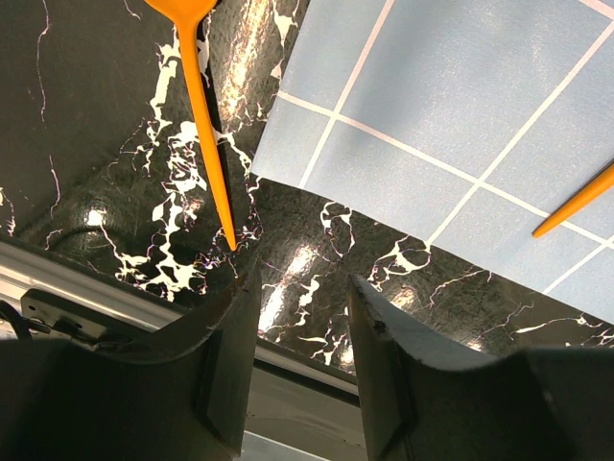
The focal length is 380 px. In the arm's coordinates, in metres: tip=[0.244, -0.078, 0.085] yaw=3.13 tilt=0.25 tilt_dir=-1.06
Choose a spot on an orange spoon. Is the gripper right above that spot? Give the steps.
Orange spoon: pixel (193, 14)
Where the gripper would land: (322, 188)
Offset right in the picture ≈ -0.059 m
Offset up in the picture ≈ 0.083 m
Picture right, in the arm's axes = (cos(yaw), sin(yaw)) = (cos(3.13), sin(3.13)) = (-1.000, 0.012)
Picture up, in the arm's axes = (-sin(yaw), cos(yaw)) = (-0.012, -1.000)
Move = offset right · picture right + offset up · picture up = -0.059 · (-1.000, 0.012) + 0.083 · (-0.012, -1.000) = (0.058, -0.084) m
Goal = tip + move = (0.244, -0.078) + (0.058, -0.084) = (0.302, -0.162) m
Distance to move = √(0.058² + (-0.084)²) = 0.102 m
Lined up (within 0.02 m)? 0.102 ≥ 0.02, so no
